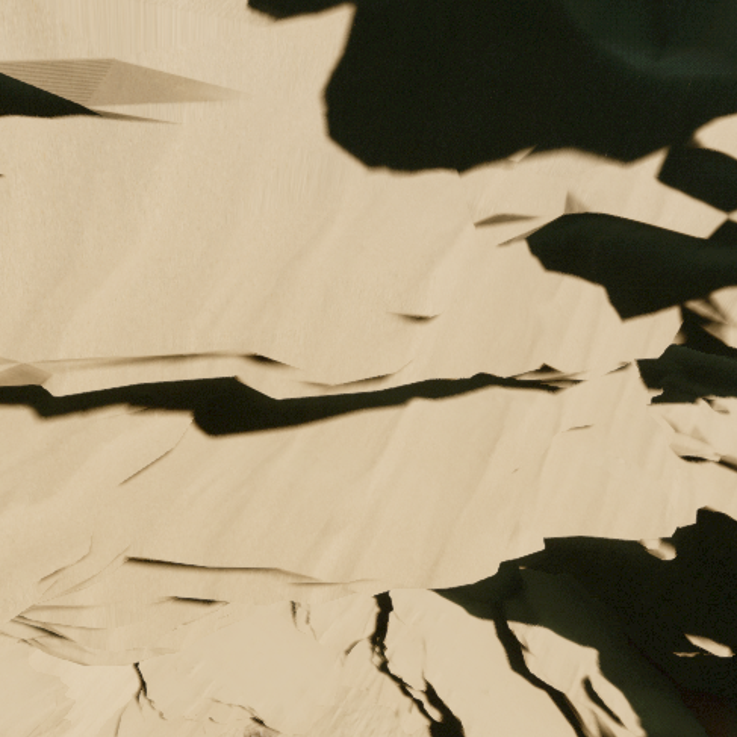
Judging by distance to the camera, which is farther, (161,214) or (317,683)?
(317,683)

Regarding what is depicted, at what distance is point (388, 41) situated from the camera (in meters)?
6.17

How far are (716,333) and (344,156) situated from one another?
856cm

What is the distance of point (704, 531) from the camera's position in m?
13.0

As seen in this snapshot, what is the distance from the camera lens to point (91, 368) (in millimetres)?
5315

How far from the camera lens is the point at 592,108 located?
7.67 metres

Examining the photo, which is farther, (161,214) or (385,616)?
(385,616)

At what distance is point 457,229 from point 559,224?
2.46 meters

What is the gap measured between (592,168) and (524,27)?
7.60 ft

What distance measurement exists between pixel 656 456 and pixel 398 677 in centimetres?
1178

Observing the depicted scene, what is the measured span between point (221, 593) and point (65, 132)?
250 inches

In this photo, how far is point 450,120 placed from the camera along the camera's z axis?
23.1 ft

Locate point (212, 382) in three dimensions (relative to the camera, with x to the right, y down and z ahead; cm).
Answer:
(-242, 22, 727)

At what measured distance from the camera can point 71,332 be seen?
5.03m

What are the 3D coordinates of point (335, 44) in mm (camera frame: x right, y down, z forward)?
(-417, -3726, 5798)

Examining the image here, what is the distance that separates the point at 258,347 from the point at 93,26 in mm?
3435

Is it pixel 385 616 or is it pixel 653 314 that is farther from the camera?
pixel 385 616

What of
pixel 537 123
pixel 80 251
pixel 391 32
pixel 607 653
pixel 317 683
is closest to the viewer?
pixel 80 251

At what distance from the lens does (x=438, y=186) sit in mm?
7130

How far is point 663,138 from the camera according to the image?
812 cm

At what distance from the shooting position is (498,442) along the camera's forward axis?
8671 mm

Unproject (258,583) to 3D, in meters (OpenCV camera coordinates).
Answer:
(-1.70, 3.29, 7.10)

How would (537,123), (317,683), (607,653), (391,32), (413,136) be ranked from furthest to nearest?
(607,653) → (317,683) → (537,123) → (413,136) → (391,32)
